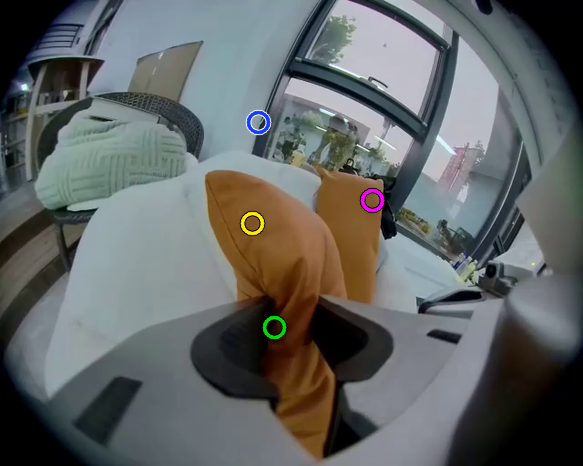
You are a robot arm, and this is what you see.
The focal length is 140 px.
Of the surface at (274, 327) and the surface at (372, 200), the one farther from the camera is the surface at (372, 200).
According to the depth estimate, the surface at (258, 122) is 599 millimeters from the camera.
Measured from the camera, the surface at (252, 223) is 84 millimeters away.
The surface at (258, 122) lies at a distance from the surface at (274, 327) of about 828 millimeters.
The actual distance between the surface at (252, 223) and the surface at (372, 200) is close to 310 millimeters.
